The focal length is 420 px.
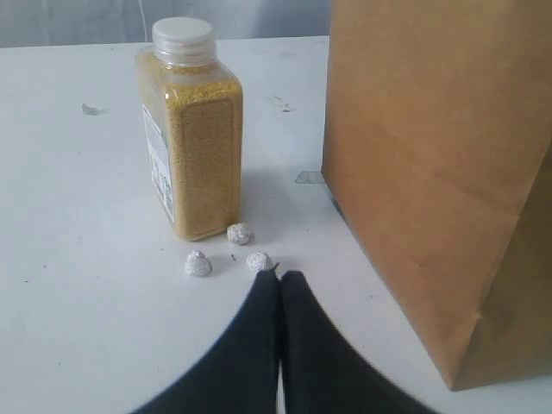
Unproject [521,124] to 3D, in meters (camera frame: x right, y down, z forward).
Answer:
(0.090, -0.023, 0.156)

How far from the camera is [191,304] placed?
28.6 centimetres

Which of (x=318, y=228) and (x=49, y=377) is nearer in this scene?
(x=49, y=377)

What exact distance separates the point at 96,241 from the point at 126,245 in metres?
0.023

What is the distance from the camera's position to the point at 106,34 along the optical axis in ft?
2.229

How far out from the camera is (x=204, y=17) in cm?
71.8

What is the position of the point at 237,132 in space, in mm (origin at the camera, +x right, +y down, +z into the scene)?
(-26, -39, 295)

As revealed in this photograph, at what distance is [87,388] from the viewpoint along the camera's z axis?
0.237 metres

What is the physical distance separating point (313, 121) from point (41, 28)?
442 millimetres

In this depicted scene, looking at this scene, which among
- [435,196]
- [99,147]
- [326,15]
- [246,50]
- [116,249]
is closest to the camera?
[435,196]

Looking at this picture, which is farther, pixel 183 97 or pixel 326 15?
pixel 326 15

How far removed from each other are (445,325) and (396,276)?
5.0cm

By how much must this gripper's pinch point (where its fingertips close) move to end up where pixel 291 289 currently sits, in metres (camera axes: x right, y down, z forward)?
(0.002, -0.007, -0.017)

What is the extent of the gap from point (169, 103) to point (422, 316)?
20.4 centimetres

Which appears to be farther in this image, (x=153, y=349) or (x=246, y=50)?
(x=246, y=50)

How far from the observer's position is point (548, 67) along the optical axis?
0.464 feet

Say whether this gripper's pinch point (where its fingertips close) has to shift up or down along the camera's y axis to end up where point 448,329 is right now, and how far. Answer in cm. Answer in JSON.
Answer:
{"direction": "down", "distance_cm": 4.7}

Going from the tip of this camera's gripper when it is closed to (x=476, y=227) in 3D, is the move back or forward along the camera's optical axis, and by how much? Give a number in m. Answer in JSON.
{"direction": "forward", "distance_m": 0.073}

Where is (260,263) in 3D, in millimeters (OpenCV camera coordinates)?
(-10, 55, 308)

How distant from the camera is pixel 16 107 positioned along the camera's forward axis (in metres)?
0.477

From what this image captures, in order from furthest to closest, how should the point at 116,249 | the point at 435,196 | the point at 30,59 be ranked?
the point at 30,59, the point at 116,249, the point at 435,196

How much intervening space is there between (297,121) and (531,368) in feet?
1.100

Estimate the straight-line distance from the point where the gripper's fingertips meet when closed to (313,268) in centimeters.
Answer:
20.5

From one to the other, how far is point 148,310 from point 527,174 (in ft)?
0.754

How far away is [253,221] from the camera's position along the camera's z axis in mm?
358

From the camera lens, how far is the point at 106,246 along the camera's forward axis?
32.3 centimetres

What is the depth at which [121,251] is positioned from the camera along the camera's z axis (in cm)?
32.0
